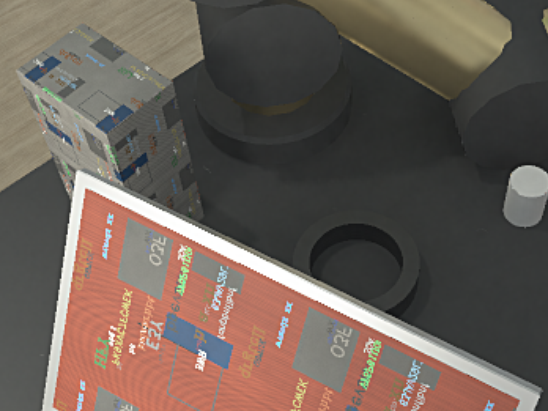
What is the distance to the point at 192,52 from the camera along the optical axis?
6.558 feet

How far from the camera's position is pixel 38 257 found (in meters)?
0.82

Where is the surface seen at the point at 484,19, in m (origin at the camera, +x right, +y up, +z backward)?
(0.170, 0.150, -0.764)

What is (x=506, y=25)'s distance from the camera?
0.78m

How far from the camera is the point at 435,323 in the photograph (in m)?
0.75

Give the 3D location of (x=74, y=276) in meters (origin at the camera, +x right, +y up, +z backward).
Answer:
(-0.135, -0.049, -0.660)

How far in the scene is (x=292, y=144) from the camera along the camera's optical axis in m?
0.83

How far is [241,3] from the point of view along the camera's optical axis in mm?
720

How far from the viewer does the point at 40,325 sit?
0.78 m

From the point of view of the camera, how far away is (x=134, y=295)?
0.64 meters

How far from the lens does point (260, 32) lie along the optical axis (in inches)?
29.32
